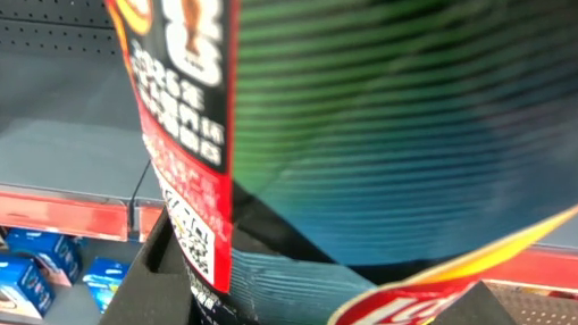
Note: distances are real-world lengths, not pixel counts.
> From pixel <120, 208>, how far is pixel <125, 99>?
18.9 centimetres
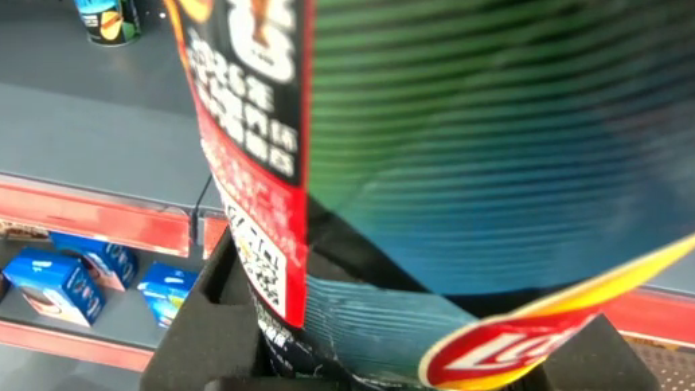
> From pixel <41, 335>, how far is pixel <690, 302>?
84.1 centimetres
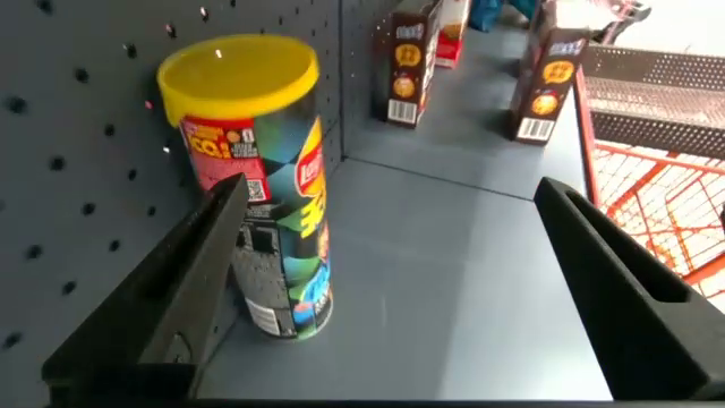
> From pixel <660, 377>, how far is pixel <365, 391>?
20.8 centimetres
